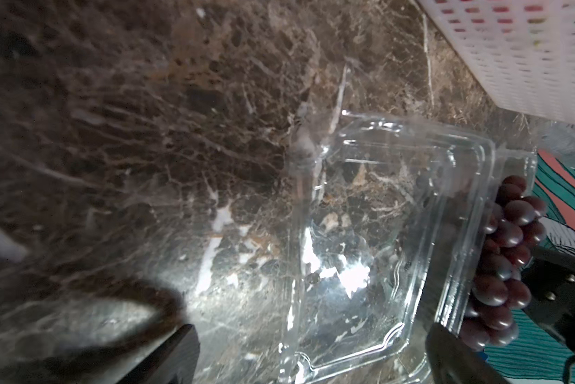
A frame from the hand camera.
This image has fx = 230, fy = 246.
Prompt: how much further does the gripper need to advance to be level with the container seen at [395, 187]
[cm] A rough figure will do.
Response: 11 cm

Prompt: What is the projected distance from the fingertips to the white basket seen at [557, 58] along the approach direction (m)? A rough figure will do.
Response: 0.09 m

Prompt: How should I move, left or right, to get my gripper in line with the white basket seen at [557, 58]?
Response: right

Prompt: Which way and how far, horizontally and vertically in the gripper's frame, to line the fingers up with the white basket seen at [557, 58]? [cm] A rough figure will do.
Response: right: 14 cm; up: 10 cm

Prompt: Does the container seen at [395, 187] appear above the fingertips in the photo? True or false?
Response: true

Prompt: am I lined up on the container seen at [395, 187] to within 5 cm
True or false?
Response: false

